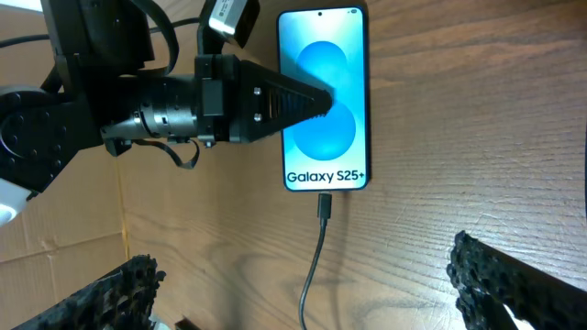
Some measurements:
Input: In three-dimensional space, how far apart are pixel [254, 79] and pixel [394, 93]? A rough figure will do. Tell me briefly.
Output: Just about 114 mm.
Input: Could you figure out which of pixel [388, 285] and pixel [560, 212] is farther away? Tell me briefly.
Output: I think pixel [388, 285].
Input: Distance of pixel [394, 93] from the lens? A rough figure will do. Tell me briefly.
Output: The camera is 240 mm from pixel [394, 93].
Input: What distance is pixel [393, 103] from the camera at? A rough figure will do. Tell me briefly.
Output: It's roughly 242 mm from the lens.
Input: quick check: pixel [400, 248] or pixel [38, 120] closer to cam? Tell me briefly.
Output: It looks like pixel [38, 120] is nearer.
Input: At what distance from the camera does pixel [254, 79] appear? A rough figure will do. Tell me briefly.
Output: Pixel [254, 79] sits about 238 mm away.
